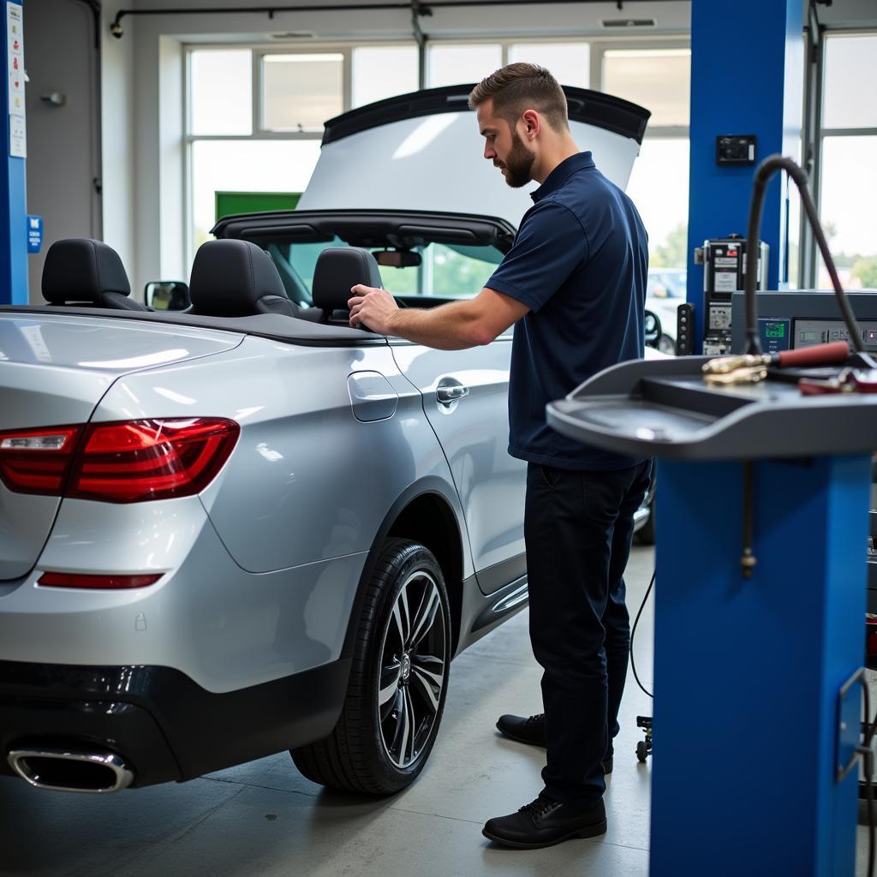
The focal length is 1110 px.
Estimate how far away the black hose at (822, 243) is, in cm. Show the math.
Opposite edges: (754, 178), (760, 352)
Physical size parallel to the image plane ≈ 27.7 cm
Size in pixels = sqrt((760 - 754)^2 + (352 - 178)^2) = 174 px
Depth = focal length * physical size / size in pixels = 1110 * 27.7 / 174 = 176.7 cm
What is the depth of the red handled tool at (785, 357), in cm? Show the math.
Opposite edges: (702, 370), (851, 351)
Physical size parallel to the image plane ≈ 24.6 cm
Size in pixels = sqrt((851 - 702)^2 + (370 - 351)^2) = 150 px
Depth = focal length * physical size / size in pixels = 1110 * 24.6 / 150 = 182.0 cm
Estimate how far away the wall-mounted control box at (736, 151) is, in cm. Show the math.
Opposite edges: (715, 150), (756, 150)
Physical size parallel to the image plane ≈ 12.4 cm
Size in pixels = 756 - 715 = 41 px
Depth = focal length * physical size / size in pixels = 1110 * 12.4 / 41 = 335.7 cm
